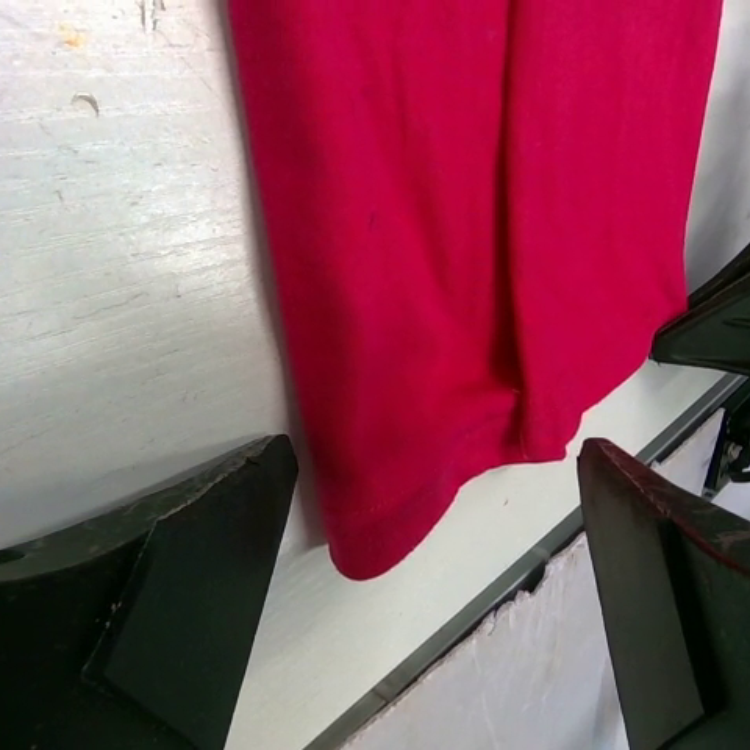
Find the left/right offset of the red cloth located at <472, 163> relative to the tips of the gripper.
1.0 cm to the right
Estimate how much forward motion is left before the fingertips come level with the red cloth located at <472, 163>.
~6.8 cm
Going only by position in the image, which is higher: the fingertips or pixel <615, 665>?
the fingertips
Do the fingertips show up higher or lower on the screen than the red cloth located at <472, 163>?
lower
